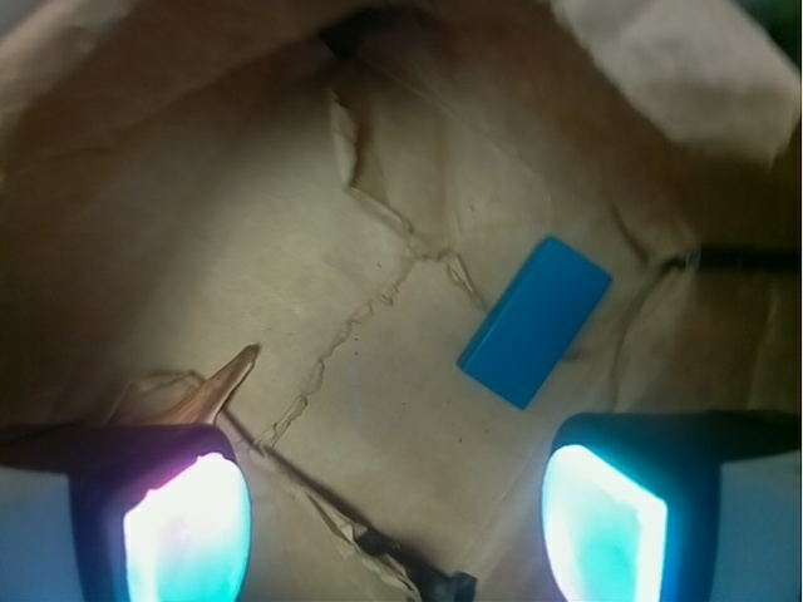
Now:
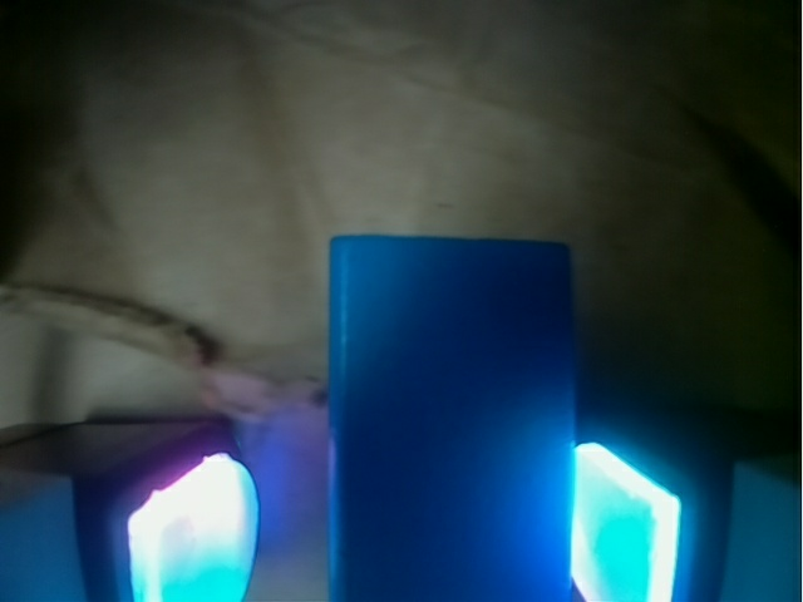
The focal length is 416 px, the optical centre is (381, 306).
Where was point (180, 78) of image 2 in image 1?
[410, 122]
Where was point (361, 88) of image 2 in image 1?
[477, 144]
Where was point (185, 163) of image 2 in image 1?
[407, 158]
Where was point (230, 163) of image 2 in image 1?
[423, 162]
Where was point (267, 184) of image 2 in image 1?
[434, 174]
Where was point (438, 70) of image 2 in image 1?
[508, 145]
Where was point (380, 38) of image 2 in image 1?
[490, 126]
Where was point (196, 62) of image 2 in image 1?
[417, 117]
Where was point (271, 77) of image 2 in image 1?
[444, 131]
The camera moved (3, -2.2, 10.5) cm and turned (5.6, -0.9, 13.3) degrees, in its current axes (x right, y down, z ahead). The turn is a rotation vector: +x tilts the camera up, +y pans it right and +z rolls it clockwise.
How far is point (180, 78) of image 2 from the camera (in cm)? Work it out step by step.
Same point in image 1: (410, 122)
Lens distortion: too large to triangulate
Estimated depth ≈ 6.2 cm
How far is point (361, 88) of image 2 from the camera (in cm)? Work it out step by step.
Same point in image 1: (477, 144)
Lens distortion: small
With the camera's turn undone = (477, 144) rotated by (-5.6, 0.9, -13.3) degrees = (446, 171)
Disparity in x = 446 − 361 = 85 px
Pixels from centre = 446 − 381 = 65 px
Depth = (focal length × move right − pixels from centre × move ahead) / disparity = (416 × 3 − 65 × 10.5) / 85 = (1248 − 682.5) / 85 = 565.5 / 85 = 6.7 cm
